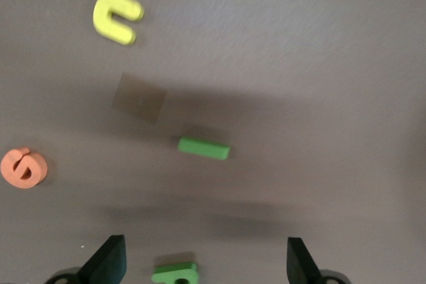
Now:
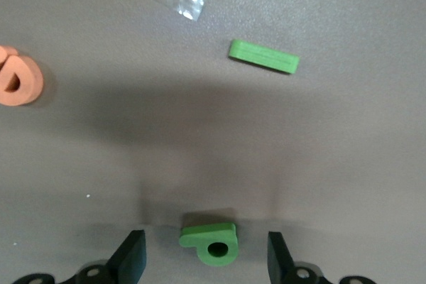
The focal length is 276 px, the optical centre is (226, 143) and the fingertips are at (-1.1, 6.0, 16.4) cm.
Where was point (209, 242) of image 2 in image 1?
[174, 278]
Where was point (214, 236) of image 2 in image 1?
[178, 274]
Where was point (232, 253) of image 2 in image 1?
out of view
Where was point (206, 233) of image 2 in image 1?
[172, 271]
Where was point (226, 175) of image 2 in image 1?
[186, 227]
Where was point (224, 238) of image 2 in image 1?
[186, 275]
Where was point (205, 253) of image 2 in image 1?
out of view
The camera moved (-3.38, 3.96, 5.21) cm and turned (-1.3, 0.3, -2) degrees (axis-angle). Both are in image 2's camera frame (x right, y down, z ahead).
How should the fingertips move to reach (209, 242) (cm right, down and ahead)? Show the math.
Match in image 1: (174, 278)
Lens distortion: small
With the camera's turn undone = (174, 278) rotated by (1.3, -0.3, 2) degrees = (169, 269)
Shift in x = 169 - 209 = -40 px
Pixels from centre = 169 - 226 = -57 px
Depth = (focal length * move right - pixels from centre * move ahead) / shift = (276 * (-3.38) - (-57) * 5.21) / (-40) = (-932.88 - (-296.97)) / (-40) = -635.91 / (-40) = 15.9 cm
Right of the camera = (x - centre x) * depth / focal length = (209 - 226) * 15.9 / 276 = -1.0 cm
Down from the camera = (y - centre y) * depth / focal length = (242 - 143) * 15.9 / 276 = 5.7 cm
Offset = (right, down, depth) - fingertips = (-1.0, 5.7, 15.9) - (-1.1, 6.0, 16.4) = (0.1, -0.3, -0.5) cm
Between the fingers? yes
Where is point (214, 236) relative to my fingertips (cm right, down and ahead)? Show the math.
Match in image 1: (178, 274)
Lens distortion: small
With the camera's turn undone = (178, 274) rotated by (1.3, -0.3, 2) degrees = (173, 265)
Shift in x = 173 - 214 = -41 px
Pixels from centre = 173 - 226 = -53 px
Depth = (focal length * move right - pixels from centre * move ahead) / shift = (276 * (-3.38) - (-53) * 5.21) / (-41) = (-932.88 - (-276.13)) / (-41) = -656.75 / (-41) = 16.0 cm
Right of the camera = (x - centre x) * depth / focal length = (214 - 226) * 16.0 / 276 = -0.7 cm
Down from the camera = (y - centre y) * depth / focal length = (236 - 143) * 16.0 / 276 = 5.4 cm
Offset = (right, down, depth) - fingertips = (-0.7, 5.4, 16.0) - (-1.1, 6.0, 16.4) = (0.4, -0.6, -0.4) cm
Between the fingers? yes
